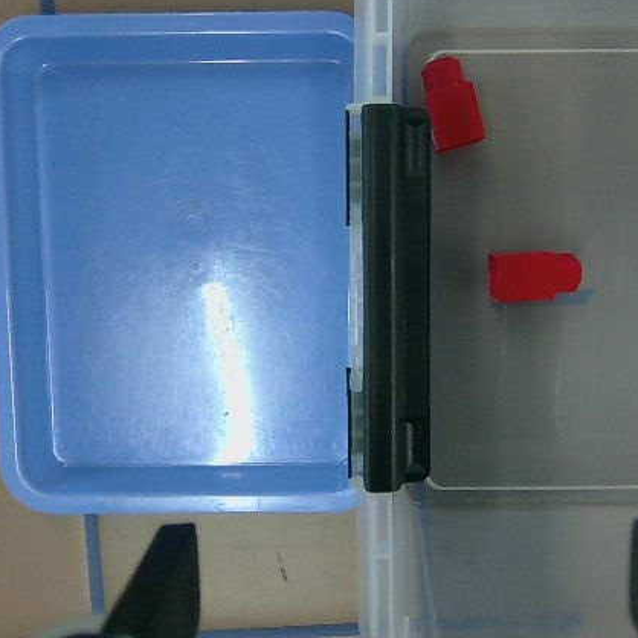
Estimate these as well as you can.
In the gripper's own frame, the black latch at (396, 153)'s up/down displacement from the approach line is 95 mm up.
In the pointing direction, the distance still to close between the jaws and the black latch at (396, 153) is 170 mm.
